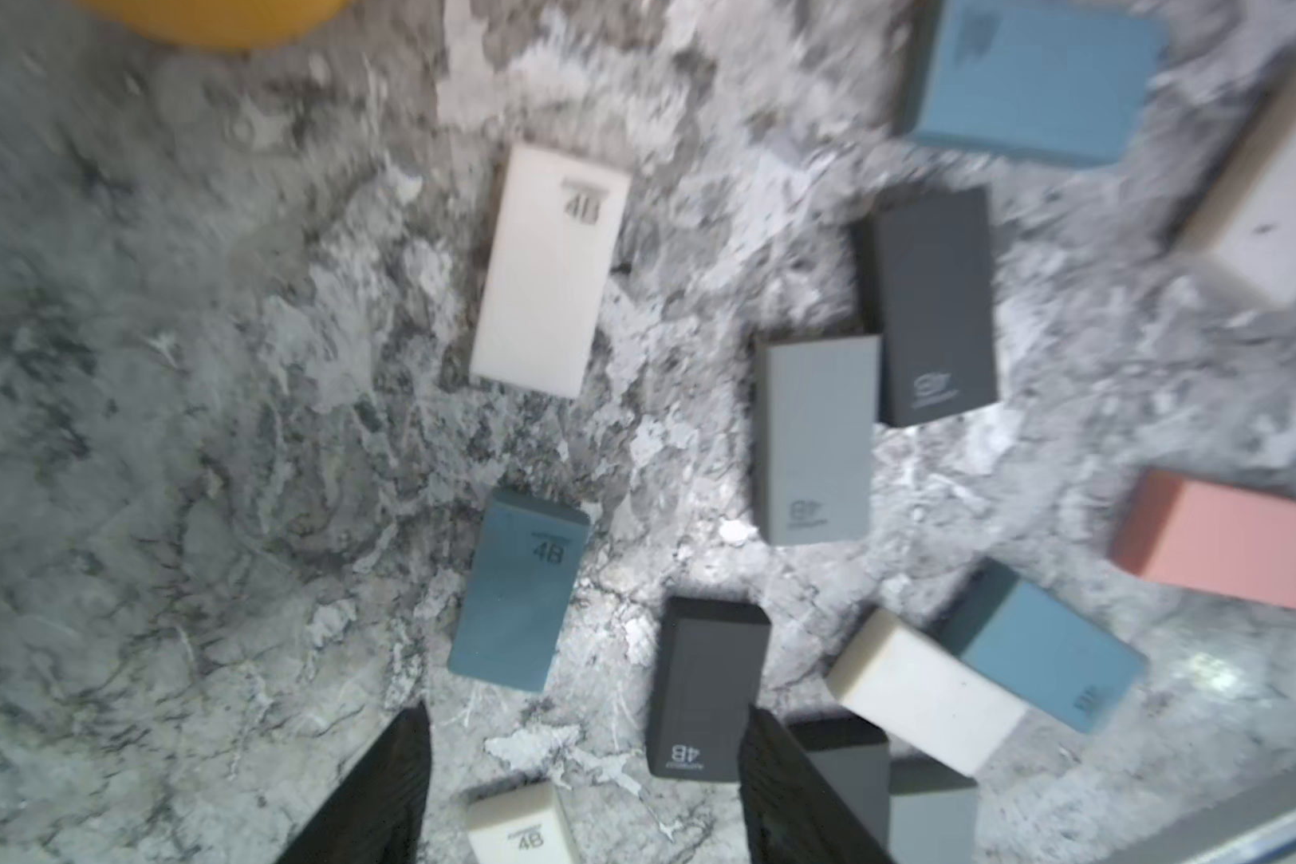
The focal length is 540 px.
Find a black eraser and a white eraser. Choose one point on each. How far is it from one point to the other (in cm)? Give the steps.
Black eraser: pixel (707, 685), depth ≈ 13.2 cm
White eraser: pixel (524, 848), depth ≈ 14.3 cm
Gap across the image ≈ 6.5 cm
Depth gap = 14.3 - 13.2 = 1.1 cm
Distance = √(gap across the image² + depth gap²) = √(6.5² + 1.1²) = 6.6 cm
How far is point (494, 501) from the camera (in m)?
0.12
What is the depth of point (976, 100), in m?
0.10
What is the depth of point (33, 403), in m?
0.12
